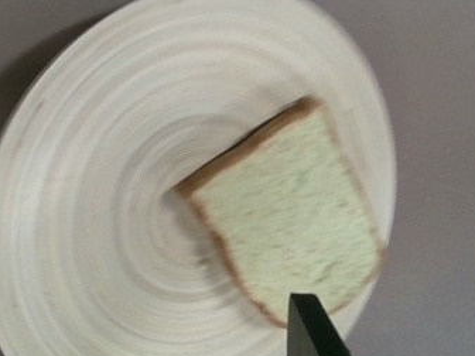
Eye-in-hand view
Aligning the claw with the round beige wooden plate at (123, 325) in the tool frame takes 1.5 cm left and 8.9 cm down.
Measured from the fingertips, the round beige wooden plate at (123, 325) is 20.7 cm away.
